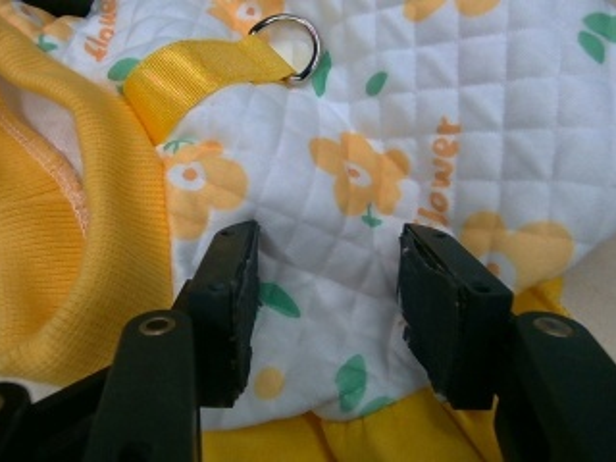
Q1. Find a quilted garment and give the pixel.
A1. (480, 124)

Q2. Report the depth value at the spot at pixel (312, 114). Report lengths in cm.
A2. 10.3

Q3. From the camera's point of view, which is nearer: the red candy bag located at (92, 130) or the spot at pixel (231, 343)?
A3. Not in this picture.

